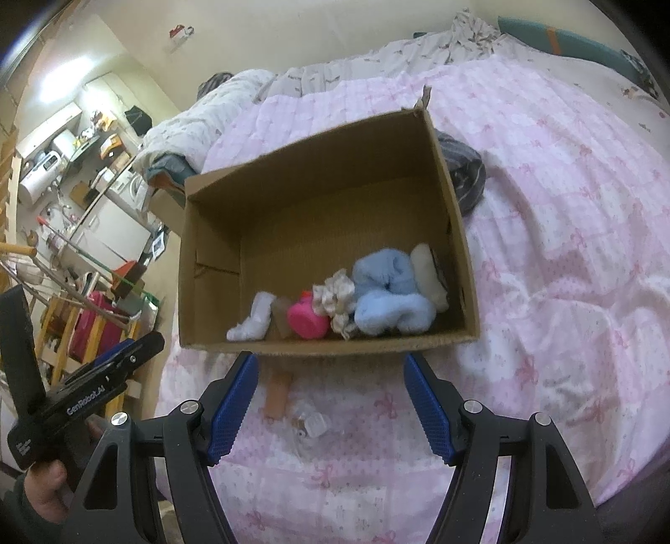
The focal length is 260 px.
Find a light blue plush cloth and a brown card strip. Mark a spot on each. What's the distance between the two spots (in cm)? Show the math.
Light blue plush cloth: pixel (390, 297), depth ≈ 20.1 cm
Brown card strip: pixel (279, 393), depth ≈ 24.6 cm
Offset in the image plane ≈ 14.2 cm
Depth offset = 24.6 − 20.1 = 4.5 cm
Straight-line distance = √(offset in the image plane² + depth offset²) = √(14.2² + 4.5²) = 14.9 cm
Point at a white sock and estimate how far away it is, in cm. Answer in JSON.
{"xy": [256, 320], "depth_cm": 29.7}
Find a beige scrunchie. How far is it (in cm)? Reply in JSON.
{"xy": [337, 304], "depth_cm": 22.2}
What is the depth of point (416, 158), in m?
0.23
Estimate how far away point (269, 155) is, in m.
0.21
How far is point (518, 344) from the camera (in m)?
0.17
